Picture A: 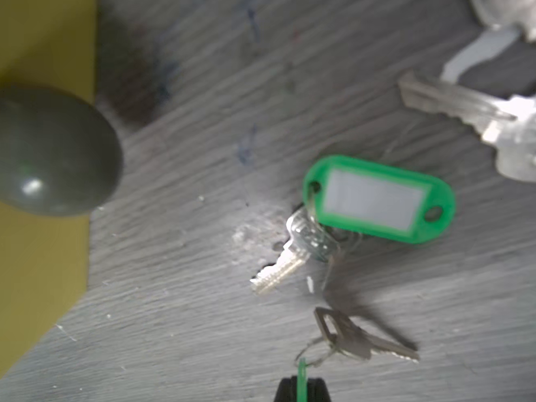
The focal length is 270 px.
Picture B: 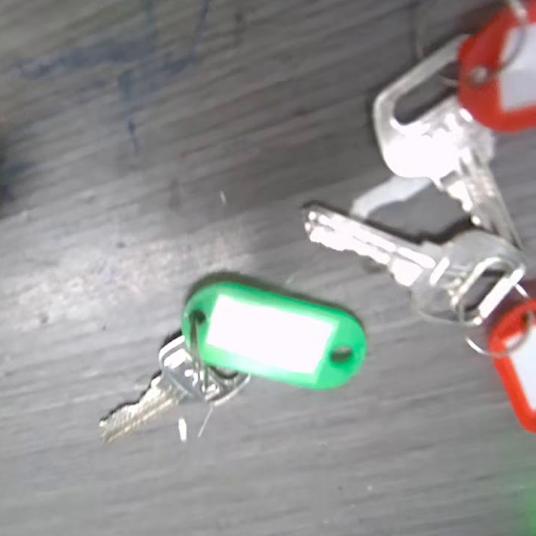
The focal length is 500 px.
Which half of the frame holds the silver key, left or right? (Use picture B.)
Left

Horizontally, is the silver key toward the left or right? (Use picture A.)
Right

